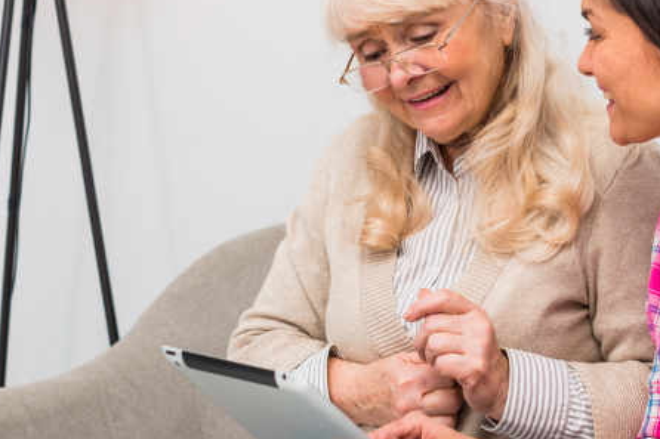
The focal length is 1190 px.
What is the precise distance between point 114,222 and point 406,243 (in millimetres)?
1184

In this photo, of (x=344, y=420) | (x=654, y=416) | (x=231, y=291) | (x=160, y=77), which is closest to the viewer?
(x=344, y=420)

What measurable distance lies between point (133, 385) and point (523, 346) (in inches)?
30.7

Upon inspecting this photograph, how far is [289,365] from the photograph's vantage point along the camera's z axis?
1.53m

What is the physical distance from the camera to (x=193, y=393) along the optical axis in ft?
6.60

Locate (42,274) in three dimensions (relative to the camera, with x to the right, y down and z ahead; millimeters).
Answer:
(-631, 118, 2664)

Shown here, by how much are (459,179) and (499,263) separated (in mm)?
148

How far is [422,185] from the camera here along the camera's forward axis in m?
1.56

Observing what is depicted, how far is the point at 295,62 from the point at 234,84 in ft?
0.49

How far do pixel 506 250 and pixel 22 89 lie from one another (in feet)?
4.19

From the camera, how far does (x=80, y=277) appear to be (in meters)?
2.63

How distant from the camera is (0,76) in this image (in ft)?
7.61

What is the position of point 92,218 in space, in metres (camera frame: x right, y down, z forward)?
(-0.46, 0.00, 2.34)

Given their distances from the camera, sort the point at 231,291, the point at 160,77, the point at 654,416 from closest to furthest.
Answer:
the point at 654,416, the point at 231,291, the point at 160,77

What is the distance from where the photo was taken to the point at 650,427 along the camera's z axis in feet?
4.16

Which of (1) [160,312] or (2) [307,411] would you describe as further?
(1) [160,312]

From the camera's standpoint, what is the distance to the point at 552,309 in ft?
4.60

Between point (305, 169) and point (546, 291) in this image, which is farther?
point (305, 169)

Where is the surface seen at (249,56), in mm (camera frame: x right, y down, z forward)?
(-160, -324, 2365)

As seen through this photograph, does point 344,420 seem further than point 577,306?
No

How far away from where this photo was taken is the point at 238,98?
2387 millimetres

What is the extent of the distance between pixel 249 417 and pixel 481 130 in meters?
0.49

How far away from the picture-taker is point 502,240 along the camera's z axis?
1.41 meters
